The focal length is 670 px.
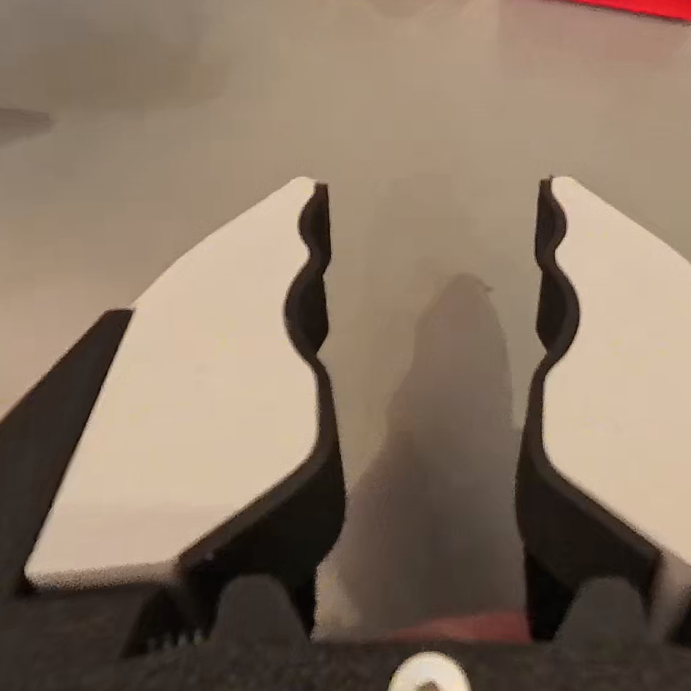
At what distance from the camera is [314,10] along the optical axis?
0.210 m

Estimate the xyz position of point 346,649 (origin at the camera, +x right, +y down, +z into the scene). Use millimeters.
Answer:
(1, 23, 58)

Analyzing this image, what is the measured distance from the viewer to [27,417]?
0.276 ft

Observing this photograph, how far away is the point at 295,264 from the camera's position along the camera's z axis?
0.101 m

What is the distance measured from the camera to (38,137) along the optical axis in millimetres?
215

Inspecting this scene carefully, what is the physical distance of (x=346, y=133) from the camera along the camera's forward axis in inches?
7.72

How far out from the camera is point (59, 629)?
0.215 ft

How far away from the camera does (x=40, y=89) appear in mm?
219

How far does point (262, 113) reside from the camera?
203 mm

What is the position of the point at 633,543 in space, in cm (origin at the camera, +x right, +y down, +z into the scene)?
(2.8, 1.8, 6.5)

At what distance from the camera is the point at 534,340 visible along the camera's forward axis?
17.0 centimetres
